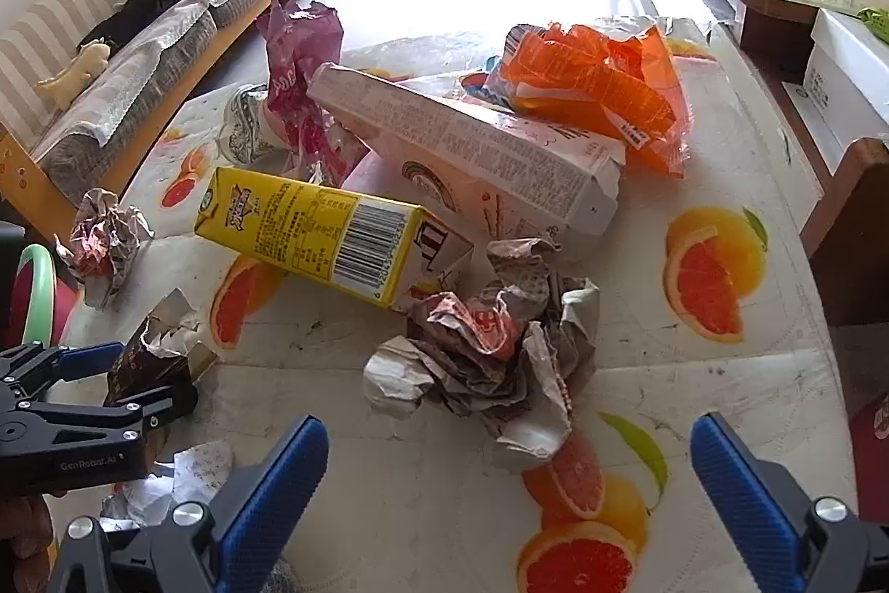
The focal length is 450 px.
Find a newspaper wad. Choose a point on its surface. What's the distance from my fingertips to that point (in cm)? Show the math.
Where the fingertips would meet: pixel (513, 413), depth ≈ 12.9 cm
Newspaper wad: pixel (506, 354), depth ≈ 13.1 cm
Forward = object depth - fingertip depth = 13.1 - 12.9 = 0.2 cm
Right of the fingertips ≈ -0.2 cm
Down from the fingertips ≈ -1.8 cm
Straight-line distance = √(forward² + right² + down²) = √(0.2² + (-0.2)² + (-1.8)²) = 1.8 cm
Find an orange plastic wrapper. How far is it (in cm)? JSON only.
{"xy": [583, 78], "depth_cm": 19.5}
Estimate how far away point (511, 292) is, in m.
0.151
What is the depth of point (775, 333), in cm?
16.9
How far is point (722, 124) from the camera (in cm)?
23.5
